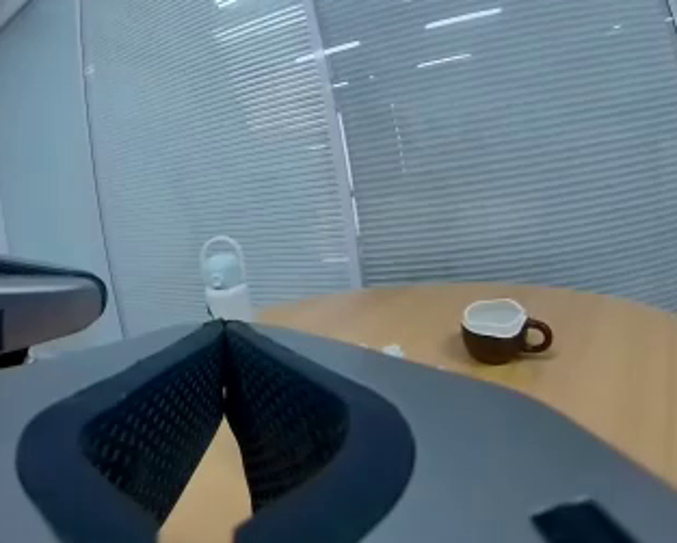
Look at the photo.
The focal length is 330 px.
**What depth would a depth sensor at the camera report for the point at (76, 193) (millimetres)? Tell me briefly.**
About 1146 millimetres from the camera.

**Distance from the point at (461, 208) to the point at (232, 31) (millimetres)? Tell me briefly.**
roughly 876 millimetres

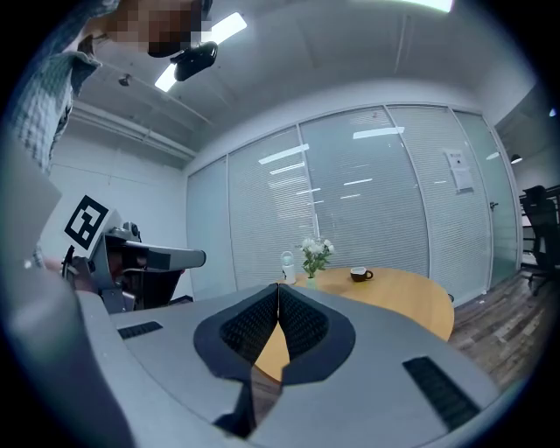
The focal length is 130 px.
**What depth would a depth sensor at the camera report for the point at (310, 143) (millimetres)? Tell me briefly.**
About 1301 millimetres from the camera.

**Distance from the point at (195, 159) to the point at (243, 148) (millimetres)? Tell me briefly.**
roughly 1151 millimetres

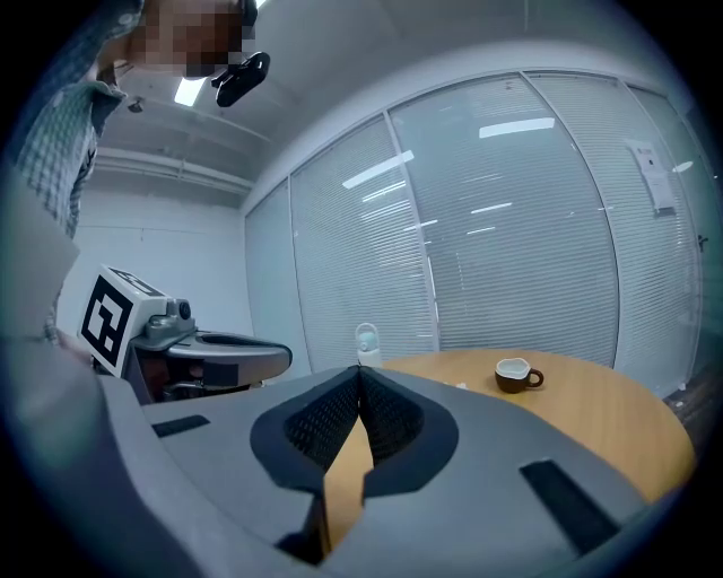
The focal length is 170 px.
**What depth would a depth sensor at the camera report for the point at (295, 348) (millimetres)? Tell me briefly.**
About 1492 millimetres from the camera.

**Distance from the point at (226, 311) to the point at (475, 361) (millimetres)? Tell me briefly.**
roughly 2430 millimetres

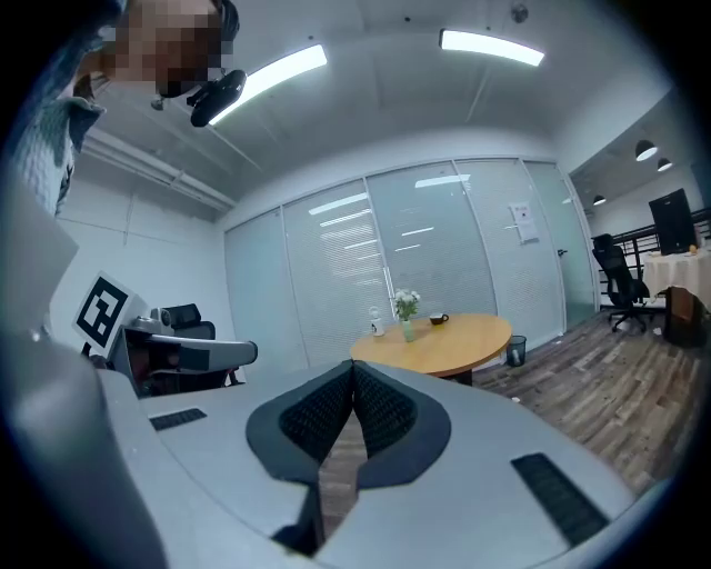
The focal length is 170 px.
**What depth would a depth sensor at the camera report for the point at (311, 215) (millimetres)? Tell me briefly.**
About 1824 millimetres from the camera.

**Distance from the point at (247, 299) to the point at (311, 215) (millimetres)? Tell me briefly.**
roughly 1348 millimetres

